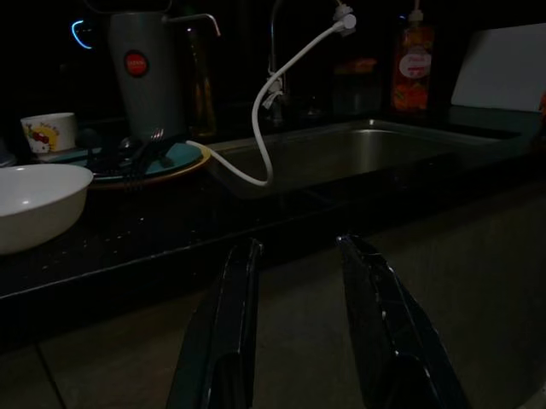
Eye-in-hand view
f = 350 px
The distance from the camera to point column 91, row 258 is 11.8 inches.
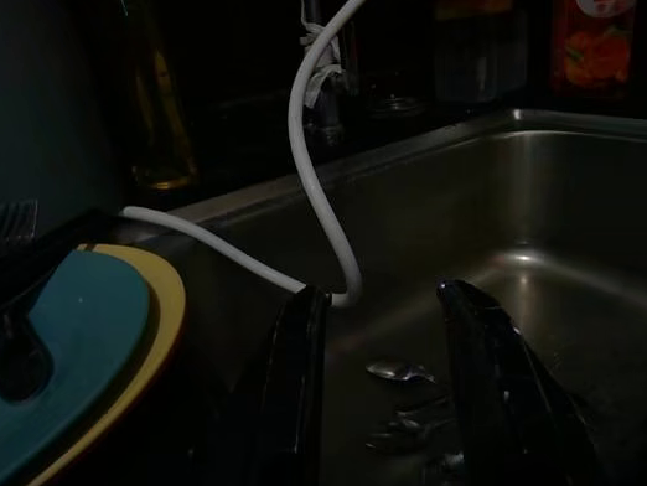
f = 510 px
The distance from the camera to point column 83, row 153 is 15.4 inches.
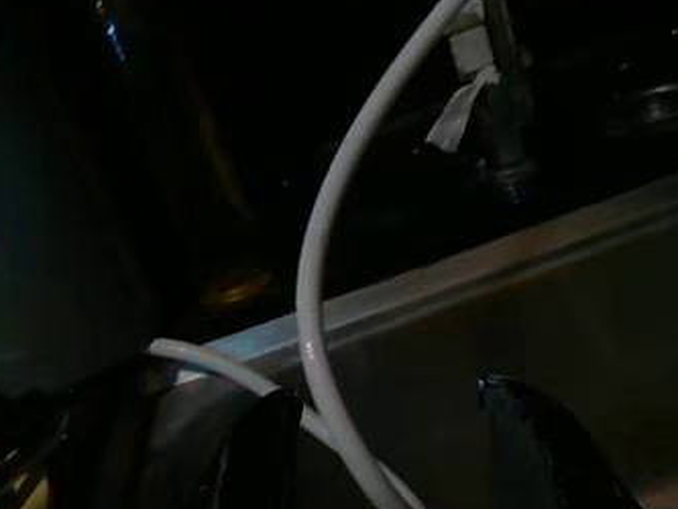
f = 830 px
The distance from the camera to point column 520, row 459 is 3.6 inches.
